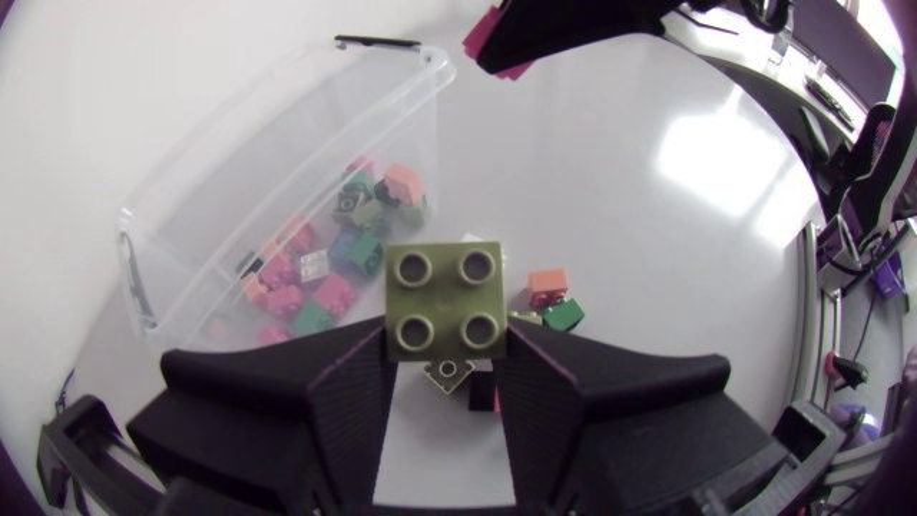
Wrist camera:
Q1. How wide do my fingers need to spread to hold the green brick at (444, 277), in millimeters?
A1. Maybe 29 millimetres.

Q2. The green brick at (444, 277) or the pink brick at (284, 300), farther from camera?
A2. The pink brick.

